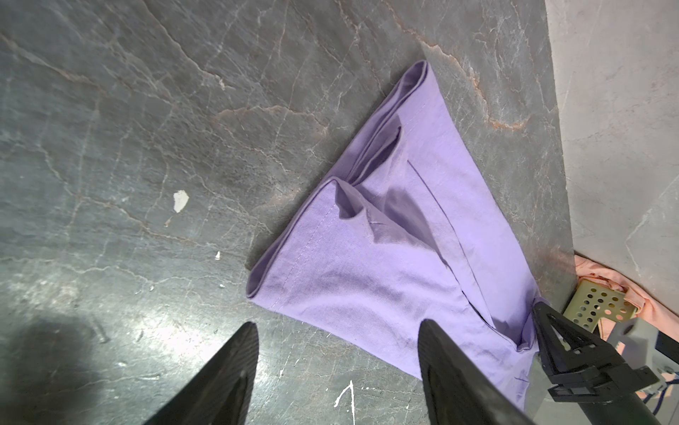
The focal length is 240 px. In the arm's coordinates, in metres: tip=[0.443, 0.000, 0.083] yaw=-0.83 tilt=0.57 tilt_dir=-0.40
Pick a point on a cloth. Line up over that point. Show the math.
Cloth: pixel (352, 260)
Where the gripper would land: (287, 271)
Gap right in the image: about 0.051 m
Gap up in the image: about -0.008 m (as if seen from straight overhead; perspective puts the point's pixel above the landing spot)
Image right, in the arm's axes = (cos(yaw), sin(yaw)) = (cos(-0.83), sin(-0.83)) = (0.675, -0.738)
Image up, in the arm's axes = (-sin(yaw), cos(yaw)) = (0.738, 0.675)
Move = gap right * image right + gap up * image up = 0.051 * (0.675, -0.738) + (-0.008) * (0.738, 0.675) = (0.029, -0.043) m
New position = tip + move = (0.443, 0.000) + (0.029, -0.043) = (0.472, -0.043) m
Distance to move = sqrt(0.029^2 + (-0.043)^2) = 0.052 m
Lined up to begin with (within 0.02 m)? 0.052 >= 0.02, so no
